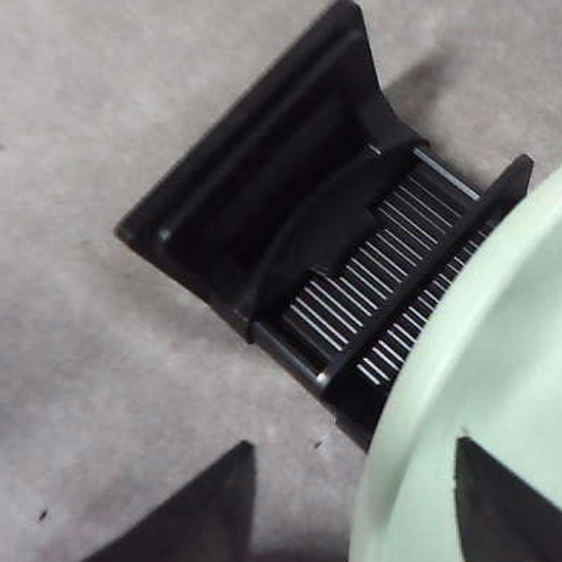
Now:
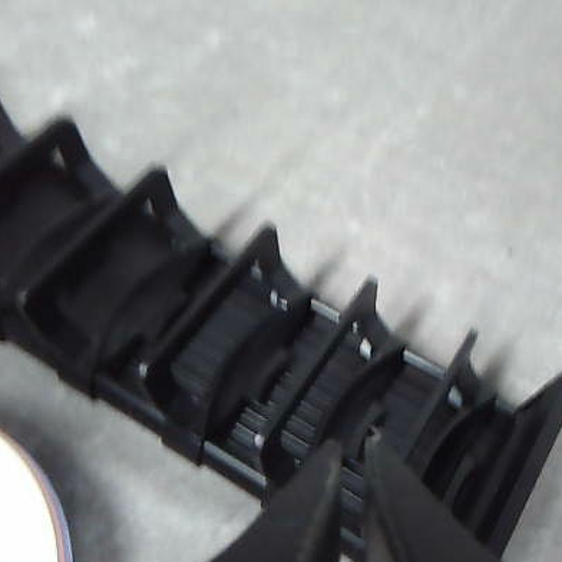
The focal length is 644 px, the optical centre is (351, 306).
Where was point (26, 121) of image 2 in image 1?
[385, 75]
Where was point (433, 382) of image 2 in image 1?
out of view
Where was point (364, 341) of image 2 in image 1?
out of view
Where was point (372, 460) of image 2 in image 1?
on the gripper
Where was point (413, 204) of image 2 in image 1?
out of view
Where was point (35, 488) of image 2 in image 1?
out of view
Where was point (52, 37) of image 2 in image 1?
out of view
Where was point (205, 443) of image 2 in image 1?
out of view
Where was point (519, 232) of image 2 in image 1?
out of view
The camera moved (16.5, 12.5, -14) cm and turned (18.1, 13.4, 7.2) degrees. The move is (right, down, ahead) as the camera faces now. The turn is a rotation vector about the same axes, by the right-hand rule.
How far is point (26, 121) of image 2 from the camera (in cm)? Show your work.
Match in image 1: (385, 75)
Lens distortion: small
Corrected for the turn = (385, 75) rotated by (-18.1, -13.4, -7.2) degrees = (219, 293)
Shift in x = 219 - 26 = 193 px
Pixels from centre = 219 - 351 = -132 px
Depth = (focal length * move right - pixels from centre * move ahead) / shift = (644 * 16.5 - (-132) * (-14)) / 193 = (10626 - 1848) / 193 = 8778 / 193 = 45.5 cm
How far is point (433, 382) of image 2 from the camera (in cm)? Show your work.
Match in image 1: out of view, so can't triangulate
Depth: about 36.3 cm
